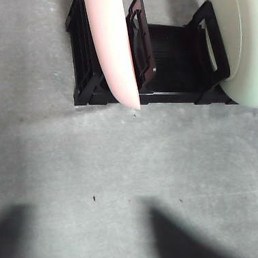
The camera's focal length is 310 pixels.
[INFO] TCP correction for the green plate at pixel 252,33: Right: 15.5 centimeters, then up: 5.6 centimeters
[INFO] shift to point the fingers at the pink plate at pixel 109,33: Right: 1.7 centimeters, then up: 5.8 centimeters
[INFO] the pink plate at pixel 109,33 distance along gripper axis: 15.4 centimeters
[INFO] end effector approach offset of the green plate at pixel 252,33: 20.3 centimeters
